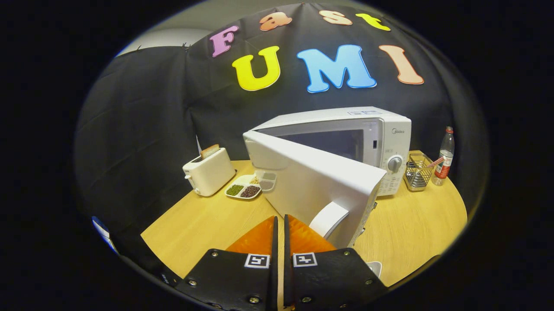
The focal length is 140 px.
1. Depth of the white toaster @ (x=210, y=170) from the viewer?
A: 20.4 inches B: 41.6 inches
A: 20.4 inches
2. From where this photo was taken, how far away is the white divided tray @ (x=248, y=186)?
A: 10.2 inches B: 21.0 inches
B: 21.0 inches
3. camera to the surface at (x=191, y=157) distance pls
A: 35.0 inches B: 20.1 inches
A: 35.0 inches
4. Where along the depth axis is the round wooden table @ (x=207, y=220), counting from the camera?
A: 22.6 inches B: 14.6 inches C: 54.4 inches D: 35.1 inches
B: 14.6 inches
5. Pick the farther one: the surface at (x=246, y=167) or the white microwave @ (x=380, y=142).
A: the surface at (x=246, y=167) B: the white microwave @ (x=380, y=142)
A: the surface at (x=246, y=167)
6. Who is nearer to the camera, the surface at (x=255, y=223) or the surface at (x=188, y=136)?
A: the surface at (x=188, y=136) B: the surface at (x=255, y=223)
B: the surface at (x=255, y=223)
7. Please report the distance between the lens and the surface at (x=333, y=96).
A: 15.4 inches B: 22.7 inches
B: 22.7 inches
